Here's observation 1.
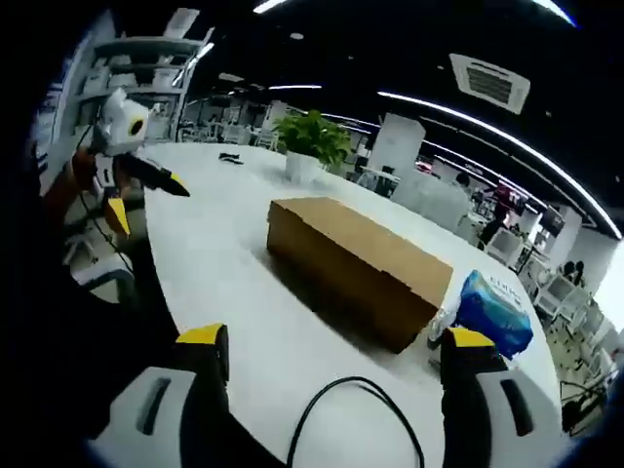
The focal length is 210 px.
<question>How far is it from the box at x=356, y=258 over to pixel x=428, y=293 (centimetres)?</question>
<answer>It comes to 9.9 cm.</answer>
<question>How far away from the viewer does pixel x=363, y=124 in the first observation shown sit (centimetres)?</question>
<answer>Somewhere near 529.7 cm.</answer>
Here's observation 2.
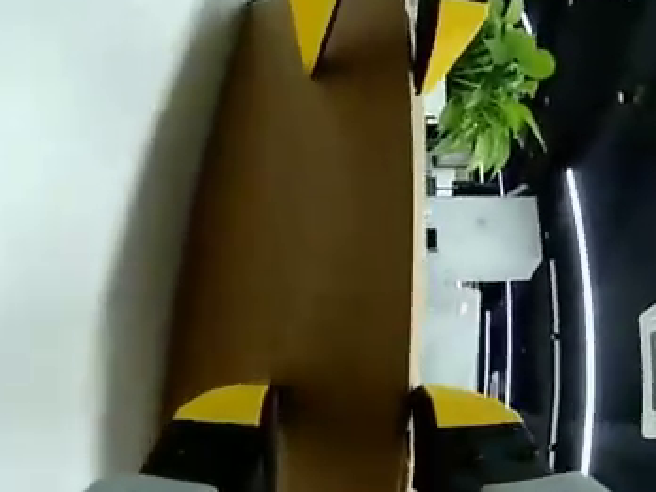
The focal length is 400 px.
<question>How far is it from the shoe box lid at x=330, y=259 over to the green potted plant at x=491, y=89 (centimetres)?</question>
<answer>Just about 64.0 cm.</answer>
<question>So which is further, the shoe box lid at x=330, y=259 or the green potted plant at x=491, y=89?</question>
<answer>That's the green potted plant.</answer>
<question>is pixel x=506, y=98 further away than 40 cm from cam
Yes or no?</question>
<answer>yes</answer>
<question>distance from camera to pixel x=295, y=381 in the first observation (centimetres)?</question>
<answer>Roughly 17.4 cm.</answer>
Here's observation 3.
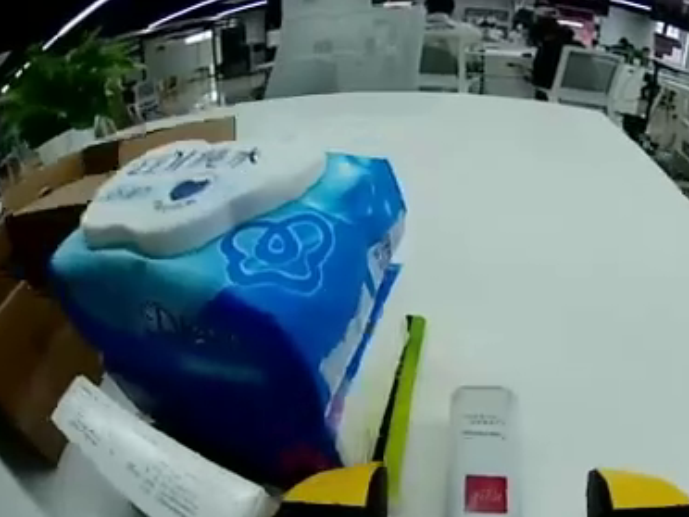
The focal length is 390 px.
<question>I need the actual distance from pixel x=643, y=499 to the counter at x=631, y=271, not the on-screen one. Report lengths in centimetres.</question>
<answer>About 25.3 cm apart.</answer>
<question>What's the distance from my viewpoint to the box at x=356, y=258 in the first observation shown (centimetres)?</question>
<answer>Depth: 25.0 cm.</answer>
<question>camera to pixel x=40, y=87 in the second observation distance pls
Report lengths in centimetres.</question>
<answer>Maybe 9.0 cm.</answer>
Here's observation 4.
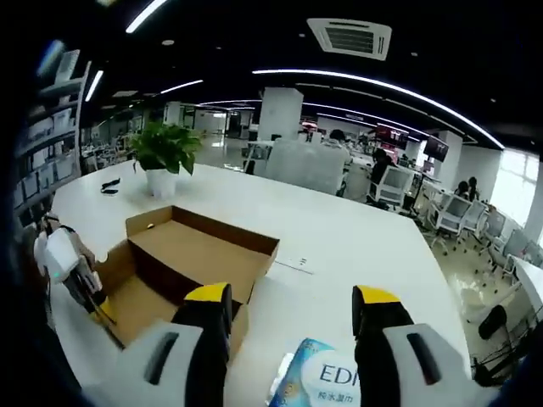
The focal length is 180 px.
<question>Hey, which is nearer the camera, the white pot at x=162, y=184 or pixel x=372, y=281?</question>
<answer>Pixel x=372, y=281 is closer.</answer>
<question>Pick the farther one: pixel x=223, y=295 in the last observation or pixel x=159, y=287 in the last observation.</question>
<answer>It's pixel x=159, y=287 in the last observation.</answer>
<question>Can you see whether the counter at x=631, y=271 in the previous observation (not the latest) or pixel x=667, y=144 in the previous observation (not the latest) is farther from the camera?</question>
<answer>Pixel x=667, y=144 in the previous observation (not the latest) is the more distant one.</answer>
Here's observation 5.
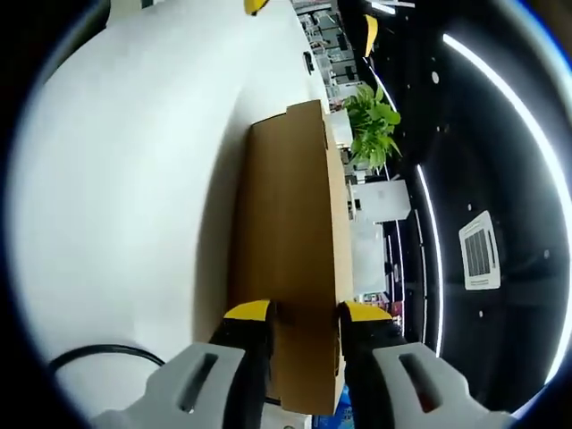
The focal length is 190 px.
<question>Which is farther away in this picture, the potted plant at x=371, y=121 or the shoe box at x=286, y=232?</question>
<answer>Probably the potted plant.</answer>
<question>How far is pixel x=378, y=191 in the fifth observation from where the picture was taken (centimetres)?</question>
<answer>Looks like 527.1 cm.</answer>
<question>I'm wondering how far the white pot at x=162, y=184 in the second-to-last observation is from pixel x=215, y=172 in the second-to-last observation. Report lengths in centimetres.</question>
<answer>My estimate is 45.7 cm.</answer>
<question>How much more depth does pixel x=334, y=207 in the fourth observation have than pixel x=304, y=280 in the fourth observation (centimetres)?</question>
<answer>Looks like 41.5 cm.</answer>
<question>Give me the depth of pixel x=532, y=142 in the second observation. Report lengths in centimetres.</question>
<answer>The depth is 471.3 cm.</answer>
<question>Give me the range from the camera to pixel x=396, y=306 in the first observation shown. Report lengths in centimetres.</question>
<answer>Estimated at 22.8 cm.</answer>
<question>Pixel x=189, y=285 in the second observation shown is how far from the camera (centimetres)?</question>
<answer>14.2 cm from the camera.</answer>
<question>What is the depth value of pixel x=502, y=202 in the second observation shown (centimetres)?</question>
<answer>Its depth is about 530.6 cm.</answer>
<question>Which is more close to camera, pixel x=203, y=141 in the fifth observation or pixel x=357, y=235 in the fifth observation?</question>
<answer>The nearer one is pixel x=203, y=141 in the fifth observation.</answer>
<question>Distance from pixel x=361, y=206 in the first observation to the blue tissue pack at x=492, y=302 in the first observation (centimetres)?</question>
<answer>69.8 cm or so.</answer>
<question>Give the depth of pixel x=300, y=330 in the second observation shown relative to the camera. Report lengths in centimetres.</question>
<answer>Approximately 11.8 cm.</answer>
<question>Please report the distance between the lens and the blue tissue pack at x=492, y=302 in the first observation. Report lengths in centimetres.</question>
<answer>Looks like 19.2 cm.</answer>
